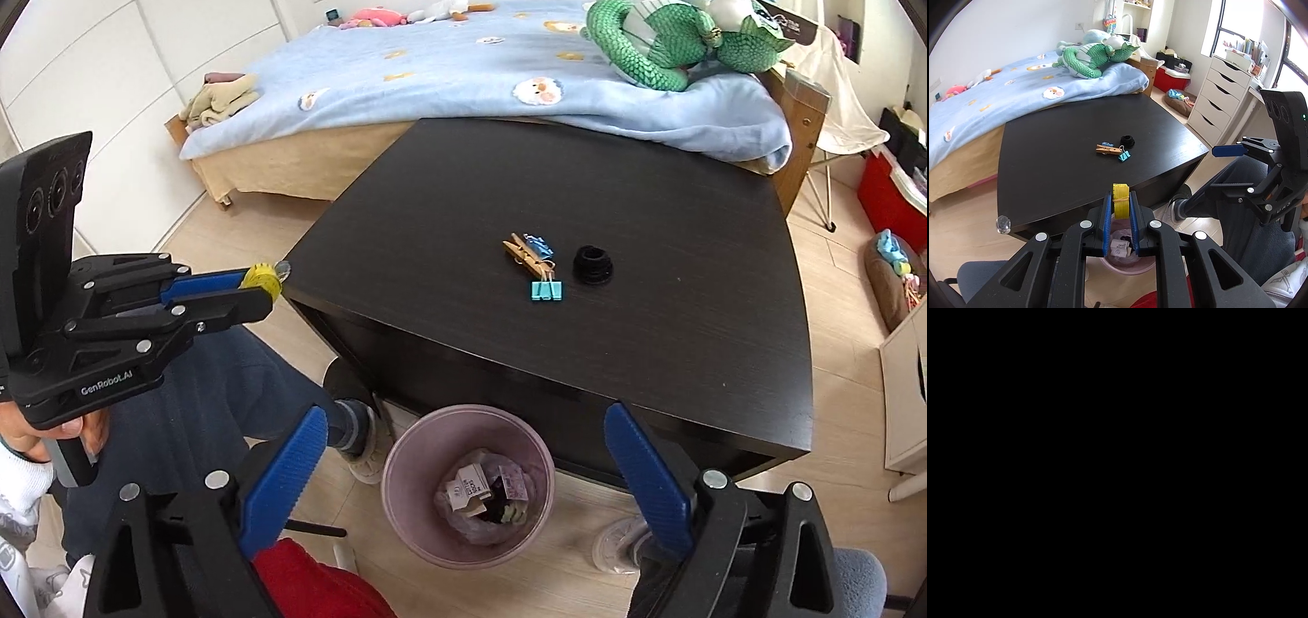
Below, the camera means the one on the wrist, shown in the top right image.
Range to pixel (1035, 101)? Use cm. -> 43.6 cm
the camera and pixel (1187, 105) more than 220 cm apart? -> No
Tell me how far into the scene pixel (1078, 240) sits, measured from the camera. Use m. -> 0.065 m
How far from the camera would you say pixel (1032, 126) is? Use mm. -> 391 mm
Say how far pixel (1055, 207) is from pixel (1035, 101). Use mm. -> 405 mm
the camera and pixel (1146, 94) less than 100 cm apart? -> Yes
